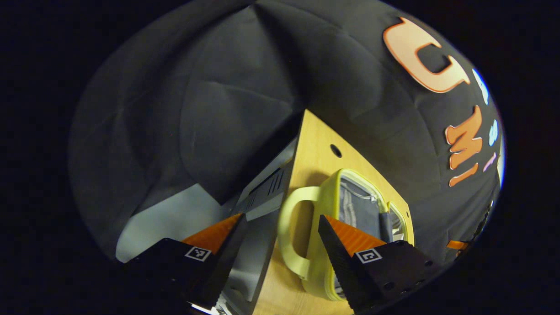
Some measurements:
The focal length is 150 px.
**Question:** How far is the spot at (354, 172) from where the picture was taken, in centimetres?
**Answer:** 27.3

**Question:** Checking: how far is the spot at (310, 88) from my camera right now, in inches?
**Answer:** 17.0

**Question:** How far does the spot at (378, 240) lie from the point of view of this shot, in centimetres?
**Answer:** 7.5

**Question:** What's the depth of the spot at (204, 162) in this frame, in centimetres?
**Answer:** 58.8

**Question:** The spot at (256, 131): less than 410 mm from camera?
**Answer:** no

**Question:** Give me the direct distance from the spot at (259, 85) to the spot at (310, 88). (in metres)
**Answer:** 0.166

